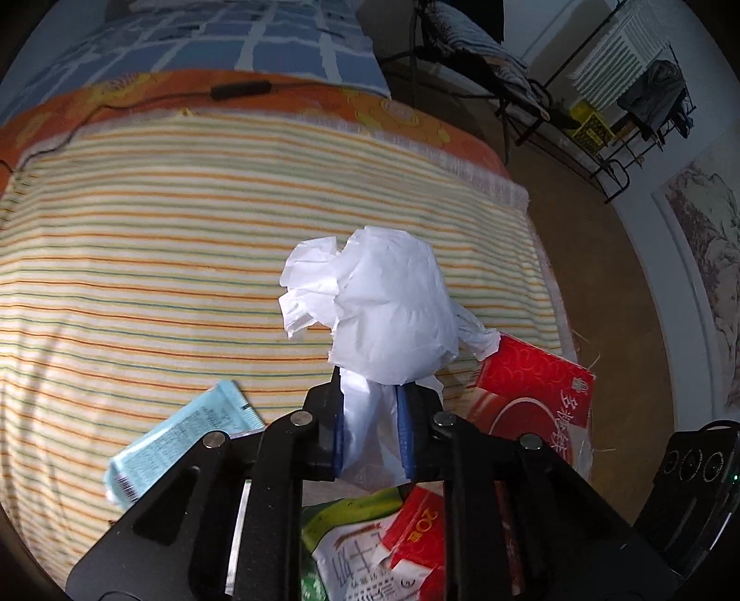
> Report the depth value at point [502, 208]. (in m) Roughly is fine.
0.31 meters
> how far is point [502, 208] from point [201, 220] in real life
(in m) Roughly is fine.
0.32 meters
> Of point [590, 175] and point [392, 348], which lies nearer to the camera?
Point [392, 348]
